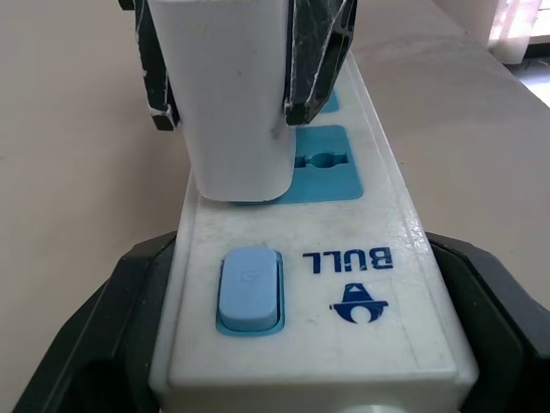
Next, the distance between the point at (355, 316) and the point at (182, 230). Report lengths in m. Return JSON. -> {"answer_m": 0.043}
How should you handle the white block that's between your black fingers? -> Grip its sides firmly and pull straight.
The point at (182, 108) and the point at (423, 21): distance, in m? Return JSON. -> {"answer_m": 0.240}
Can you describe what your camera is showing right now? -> A white power strip with blue sockets, a light blue switch and an upside-down BULL logo lies on a pale surface, with a white block on top of it and black gripper parts around it.
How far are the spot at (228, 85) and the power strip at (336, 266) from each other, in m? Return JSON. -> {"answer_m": 0.041}
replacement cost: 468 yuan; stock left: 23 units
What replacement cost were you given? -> 468 yuan.
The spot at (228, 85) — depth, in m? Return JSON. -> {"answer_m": 0.063}
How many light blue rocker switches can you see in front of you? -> One.
